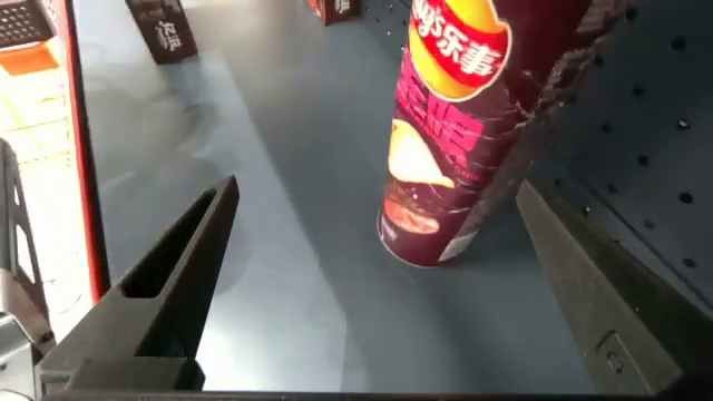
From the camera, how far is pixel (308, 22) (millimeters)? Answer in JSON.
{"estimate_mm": 412}
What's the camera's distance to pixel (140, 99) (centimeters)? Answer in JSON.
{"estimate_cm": 34.1}
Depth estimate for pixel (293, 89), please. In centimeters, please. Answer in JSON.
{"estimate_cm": 34.9}
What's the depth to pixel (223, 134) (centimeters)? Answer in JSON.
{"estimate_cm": 31.8}
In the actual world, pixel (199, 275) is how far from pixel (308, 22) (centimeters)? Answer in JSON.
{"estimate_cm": 38.9}
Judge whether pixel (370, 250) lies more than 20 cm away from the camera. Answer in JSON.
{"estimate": true}
